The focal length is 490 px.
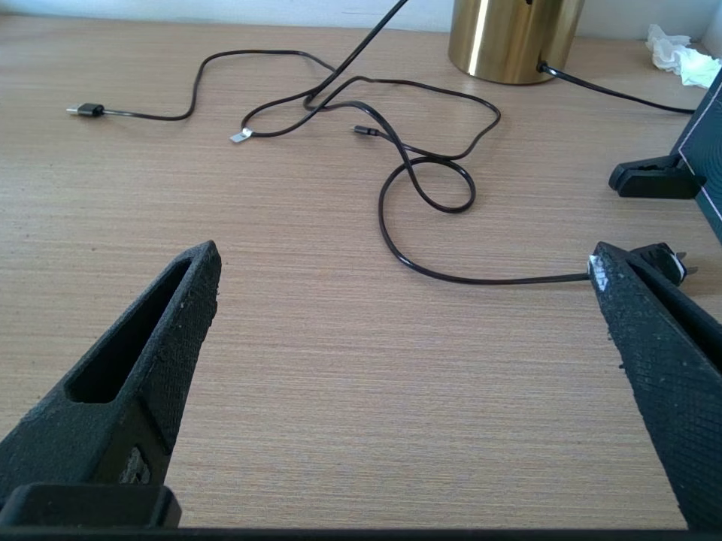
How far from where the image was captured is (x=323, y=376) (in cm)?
26.1

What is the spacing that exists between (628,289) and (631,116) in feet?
1.34

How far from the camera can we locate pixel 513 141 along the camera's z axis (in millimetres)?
402

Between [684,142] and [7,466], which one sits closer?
[7,466]

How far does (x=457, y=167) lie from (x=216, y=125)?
0.21 meters

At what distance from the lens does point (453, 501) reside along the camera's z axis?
219mm

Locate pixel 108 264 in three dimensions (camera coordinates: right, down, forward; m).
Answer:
(-0.162, -0.004, 0.311)

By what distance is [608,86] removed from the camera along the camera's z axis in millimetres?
463

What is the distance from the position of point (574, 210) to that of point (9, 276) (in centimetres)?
38.4

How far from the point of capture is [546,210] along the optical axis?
0.35 m

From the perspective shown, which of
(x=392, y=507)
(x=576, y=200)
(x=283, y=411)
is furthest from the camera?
(x=576, y=200)

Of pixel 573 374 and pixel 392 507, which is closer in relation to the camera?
pixel 392 507

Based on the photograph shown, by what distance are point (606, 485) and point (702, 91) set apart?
42.0 centimetres

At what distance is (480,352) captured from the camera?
271mm

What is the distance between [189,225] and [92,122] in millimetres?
169

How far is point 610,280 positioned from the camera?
10.8cm

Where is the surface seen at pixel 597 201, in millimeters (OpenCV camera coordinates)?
(178, -52, 357)

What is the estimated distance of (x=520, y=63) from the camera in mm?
445

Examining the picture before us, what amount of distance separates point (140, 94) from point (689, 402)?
48.3cm

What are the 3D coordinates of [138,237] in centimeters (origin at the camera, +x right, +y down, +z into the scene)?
(-15.0, -2.3, 32.8)

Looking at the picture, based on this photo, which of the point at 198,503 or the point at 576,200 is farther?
the point at 576,200

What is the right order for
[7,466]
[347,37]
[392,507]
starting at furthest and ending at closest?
[347,37], [392,507], [7,466]

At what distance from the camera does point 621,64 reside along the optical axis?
1.611 feet
